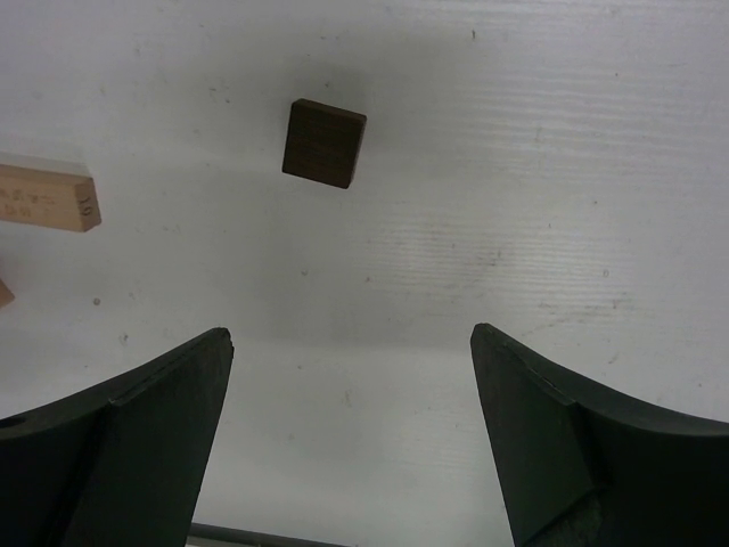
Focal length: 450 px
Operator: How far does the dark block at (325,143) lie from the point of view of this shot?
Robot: ~7.2 in.
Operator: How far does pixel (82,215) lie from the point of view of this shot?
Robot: ~8.6 in.
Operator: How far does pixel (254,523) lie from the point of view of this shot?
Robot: ~13.7 in.
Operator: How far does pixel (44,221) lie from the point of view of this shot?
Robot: ~8.7 in.
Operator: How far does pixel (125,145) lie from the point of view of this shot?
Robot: ~8.2 in.
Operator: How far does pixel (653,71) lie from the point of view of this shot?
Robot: ~6.6 in.
